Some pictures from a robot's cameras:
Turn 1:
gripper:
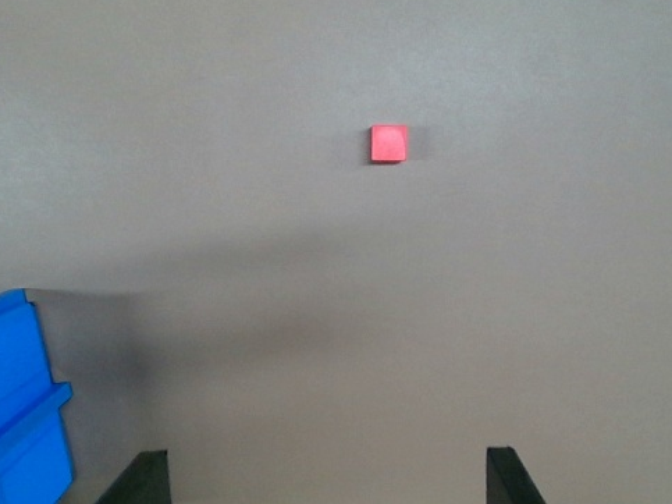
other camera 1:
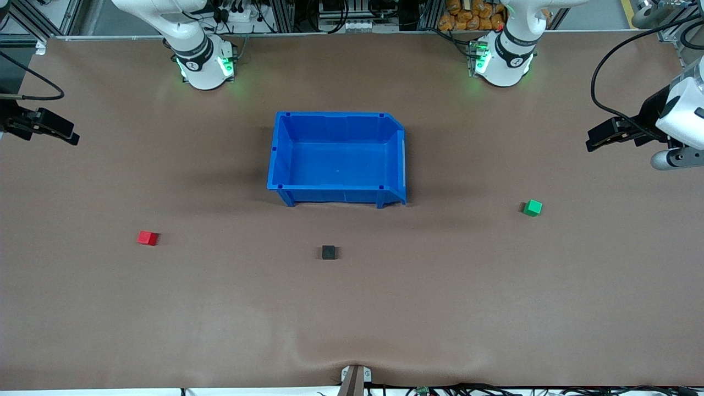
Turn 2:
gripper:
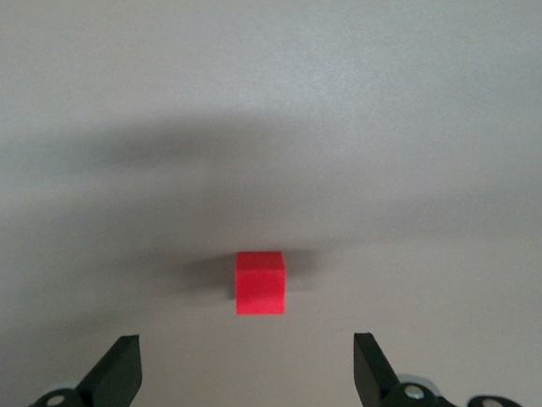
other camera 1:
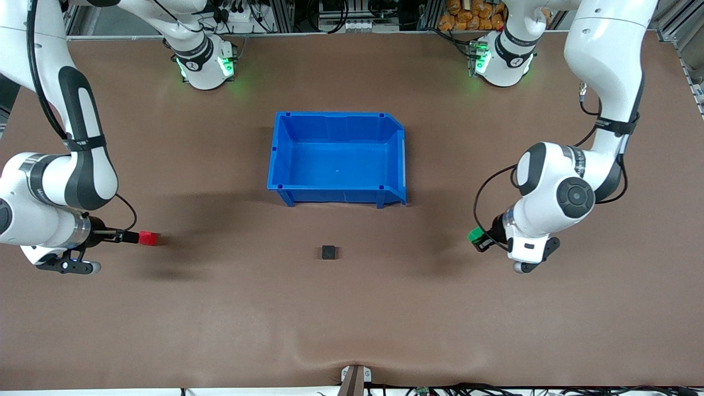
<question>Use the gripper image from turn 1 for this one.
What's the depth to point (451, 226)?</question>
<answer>about 58.6 centimetres</answer>
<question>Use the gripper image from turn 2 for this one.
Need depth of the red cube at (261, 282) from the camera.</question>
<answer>about 25.3 centimetres</answer>
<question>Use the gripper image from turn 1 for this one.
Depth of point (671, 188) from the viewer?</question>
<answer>about 56.9 centimetres</answer>
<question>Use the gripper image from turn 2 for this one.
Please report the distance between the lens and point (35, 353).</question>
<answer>about 29.1 centimetres</answer>
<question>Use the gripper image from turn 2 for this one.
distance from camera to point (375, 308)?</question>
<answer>about 29.9 centimetres</answer>
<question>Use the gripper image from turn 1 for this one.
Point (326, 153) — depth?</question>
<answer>about 57.7 centimetres</answer>
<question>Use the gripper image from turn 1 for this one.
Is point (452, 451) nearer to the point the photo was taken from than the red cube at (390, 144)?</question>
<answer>nope</answer>
